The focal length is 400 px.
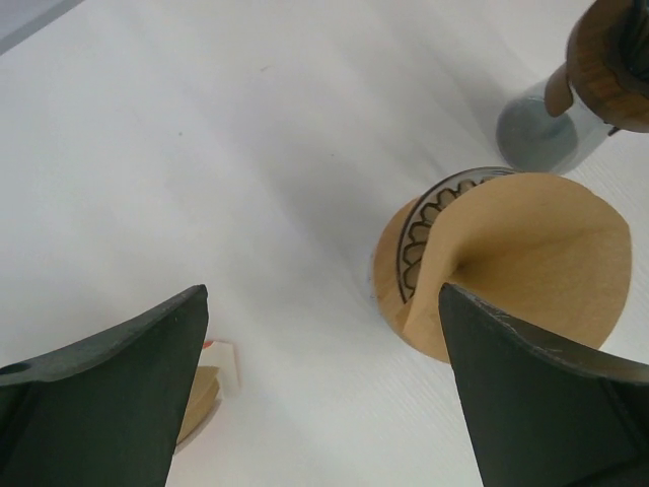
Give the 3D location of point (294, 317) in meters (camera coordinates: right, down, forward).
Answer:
(-0.031, 0.065, 0.366)

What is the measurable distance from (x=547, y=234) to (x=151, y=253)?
327mm

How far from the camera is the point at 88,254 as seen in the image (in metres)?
0.371

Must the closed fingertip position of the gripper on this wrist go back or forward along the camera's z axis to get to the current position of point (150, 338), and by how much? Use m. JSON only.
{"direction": "back", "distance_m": 0.048}

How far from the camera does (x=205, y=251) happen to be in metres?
0.373

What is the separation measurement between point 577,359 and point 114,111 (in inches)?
17.20

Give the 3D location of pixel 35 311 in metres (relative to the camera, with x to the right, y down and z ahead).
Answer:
(-0.270, 0.060, 0.363)

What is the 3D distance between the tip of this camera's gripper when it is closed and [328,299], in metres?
0.222

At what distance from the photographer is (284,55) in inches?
15.76

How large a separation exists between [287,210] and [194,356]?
0.256 meters

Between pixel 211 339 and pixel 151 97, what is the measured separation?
24.5cm

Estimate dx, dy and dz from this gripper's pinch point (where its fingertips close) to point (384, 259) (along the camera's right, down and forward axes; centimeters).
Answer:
(3.6, -1.0, 9.1)

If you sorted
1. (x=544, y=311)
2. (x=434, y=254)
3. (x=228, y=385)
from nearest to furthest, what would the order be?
(x=434, y=254)
(x=544, y=311)
(x=228, y=385)

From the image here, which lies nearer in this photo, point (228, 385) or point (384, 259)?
point (384, 259)

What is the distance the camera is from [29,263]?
14.51 inches

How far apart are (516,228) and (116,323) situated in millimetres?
343

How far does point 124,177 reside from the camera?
382mm

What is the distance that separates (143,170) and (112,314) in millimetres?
139

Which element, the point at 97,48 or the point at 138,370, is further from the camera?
the point at 97,48

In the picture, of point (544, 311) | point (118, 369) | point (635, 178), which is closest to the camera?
point (118, 369)

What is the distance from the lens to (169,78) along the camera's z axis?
0.396 meters

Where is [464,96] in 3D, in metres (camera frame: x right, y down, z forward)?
(0.138, -0.151, 0.397)

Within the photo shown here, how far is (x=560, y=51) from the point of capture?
1.332 ft

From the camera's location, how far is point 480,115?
0.395 meters

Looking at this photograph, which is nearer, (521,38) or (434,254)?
(434,254)

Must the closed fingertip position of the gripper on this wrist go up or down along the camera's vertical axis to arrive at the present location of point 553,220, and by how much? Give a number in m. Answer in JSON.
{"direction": "up", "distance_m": 0.032}

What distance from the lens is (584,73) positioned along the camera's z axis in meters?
0.253
